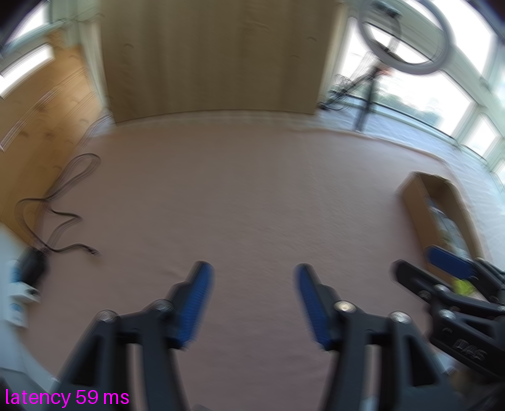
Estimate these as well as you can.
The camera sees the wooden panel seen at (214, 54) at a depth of thirty-five centimetres.
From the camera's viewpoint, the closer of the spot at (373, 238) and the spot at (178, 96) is the spot at (373, 238).
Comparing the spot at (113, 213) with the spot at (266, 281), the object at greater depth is the spot at (113, 213).
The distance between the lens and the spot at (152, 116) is forty-three centimetres.
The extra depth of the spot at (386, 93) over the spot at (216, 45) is twenty-one centimetres.
